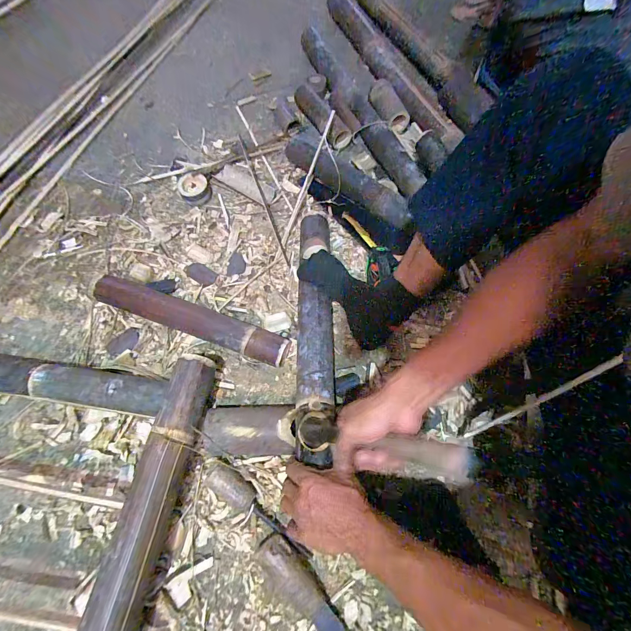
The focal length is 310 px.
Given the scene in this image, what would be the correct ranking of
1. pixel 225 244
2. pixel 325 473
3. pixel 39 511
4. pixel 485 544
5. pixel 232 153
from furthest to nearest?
1. pixel 232 153
2. pixel 225 244
3. pixel 39 511
4. pixel 325 473
5. pixel 485 544

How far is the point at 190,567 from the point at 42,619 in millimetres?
174

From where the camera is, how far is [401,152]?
0.81 metres

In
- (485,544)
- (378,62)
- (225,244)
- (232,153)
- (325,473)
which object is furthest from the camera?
(378,62)

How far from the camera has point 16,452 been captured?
20.68 inches

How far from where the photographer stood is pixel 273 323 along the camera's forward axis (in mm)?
645

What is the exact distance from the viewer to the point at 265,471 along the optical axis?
51.9cm

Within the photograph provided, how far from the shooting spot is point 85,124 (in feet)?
2.76

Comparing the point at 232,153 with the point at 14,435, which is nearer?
the point at 14,435

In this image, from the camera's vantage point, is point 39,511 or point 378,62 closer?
point 39,511

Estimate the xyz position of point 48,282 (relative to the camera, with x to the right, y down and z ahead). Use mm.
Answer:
(-575, -72, 667)

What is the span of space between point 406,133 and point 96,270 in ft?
2.74

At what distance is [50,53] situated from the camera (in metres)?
0.86

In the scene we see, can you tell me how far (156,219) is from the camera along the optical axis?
29.36 inches

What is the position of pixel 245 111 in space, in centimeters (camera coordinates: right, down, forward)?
(-19.5, -57.1, 86.5)

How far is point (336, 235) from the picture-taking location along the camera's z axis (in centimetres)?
74.7

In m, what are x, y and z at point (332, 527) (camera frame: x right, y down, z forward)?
(0.020, 0.256, 0.373)

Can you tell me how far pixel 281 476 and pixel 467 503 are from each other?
291mm

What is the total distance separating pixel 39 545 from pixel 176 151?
2.804 ft

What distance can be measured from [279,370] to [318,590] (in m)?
0.35

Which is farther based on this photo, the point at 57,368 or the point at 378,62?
the point at 378,62

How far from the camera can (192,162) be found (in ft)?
2.63
